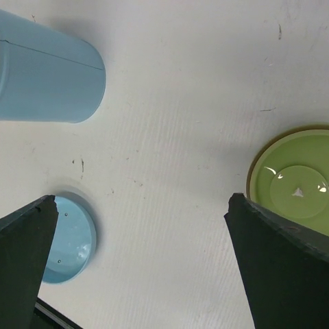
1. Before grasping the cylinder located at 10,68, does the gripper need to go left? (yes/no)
Yes
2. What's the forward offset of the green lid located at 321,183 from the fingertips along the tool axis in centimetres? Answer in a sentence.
The green lid located at 321,183 is 6.5 centimeters ahead.
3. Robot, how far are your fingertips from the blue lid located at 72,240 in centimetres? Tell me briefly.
27.7 centimeters away.
